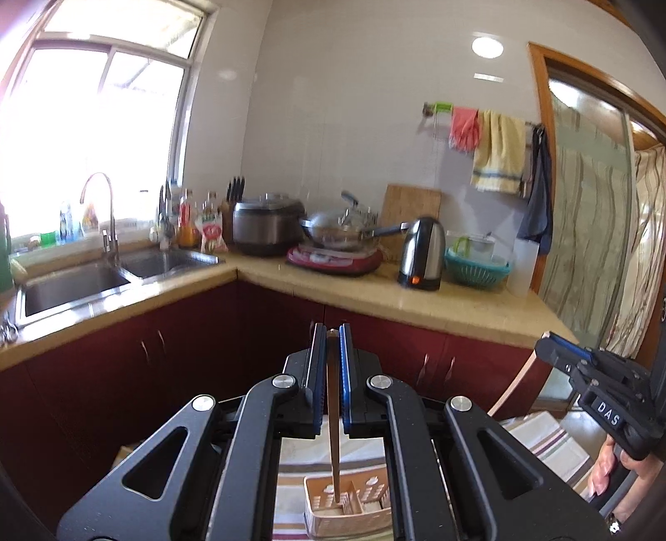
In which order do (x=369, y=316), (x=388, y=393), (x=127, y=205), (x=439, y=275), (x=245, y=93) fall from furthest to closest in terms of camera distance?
(x=245, y=93)
(x=127, y=205)
(x=439, y=275)
(x=369, y=316)
(x=388, y=393)

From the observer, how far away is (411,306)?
0.66m

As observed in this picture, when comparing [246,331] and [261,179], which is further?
[261,179]

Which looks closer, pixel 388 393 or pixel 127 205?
pixel 388 393

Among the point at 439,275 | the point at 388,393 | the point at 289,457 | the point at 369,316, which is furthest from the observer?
the point at 439,275

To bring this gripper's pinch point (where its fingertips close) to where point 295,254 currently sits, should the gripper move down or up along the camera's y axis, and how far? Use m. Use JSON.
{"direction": "up", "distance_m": 0.085}

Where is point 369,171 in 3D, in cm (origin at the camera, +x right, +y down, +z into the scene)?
(17.3, -47.3, 117.6)

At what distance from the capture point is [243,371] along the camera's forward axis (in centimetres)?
98.0

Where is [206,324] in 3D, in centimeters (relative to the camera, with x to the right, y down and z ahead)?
(-42.1, 18.6, 76.5)

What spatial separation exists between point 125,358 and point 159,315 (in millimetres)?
166

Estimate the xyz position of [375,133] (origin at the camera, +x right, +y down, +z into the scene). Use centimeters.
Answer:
(20.4, -65.9, 112.1)

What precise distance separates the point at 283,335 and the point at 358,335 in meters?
0.28

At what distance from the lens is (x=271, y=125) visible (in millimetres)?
1350

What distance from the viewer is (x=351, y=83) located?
110.1 centimetres

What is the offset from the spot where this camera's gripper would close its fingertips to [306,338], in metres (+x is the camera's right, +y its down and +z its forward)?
(-0.087, 0.190, 0.678)

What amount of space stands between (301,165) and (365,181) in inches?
15.05

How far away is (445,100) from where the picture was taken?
935mm

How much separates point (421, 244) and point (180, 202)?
1041 mm

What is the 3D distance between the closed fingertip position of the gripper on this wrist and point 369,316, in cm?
58.0

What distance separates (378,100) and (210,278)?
111.3cm

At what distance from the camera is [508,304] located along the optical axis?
71.3 centimetres

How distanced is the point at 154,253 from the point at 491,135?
5.065 feet

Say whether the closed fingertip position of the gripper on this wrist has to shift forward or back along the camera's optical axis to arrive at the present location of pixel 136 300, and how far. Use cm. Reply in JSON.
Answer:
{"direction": "forward", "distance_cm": 37.7}

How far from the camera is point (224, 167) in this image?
4.527 feet

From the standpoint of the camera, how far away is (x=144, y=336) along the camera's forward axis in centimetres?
53.8

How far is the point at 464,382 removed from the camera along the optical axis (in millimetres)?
622

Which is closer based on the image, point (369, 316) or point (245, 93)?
point (369, 316)
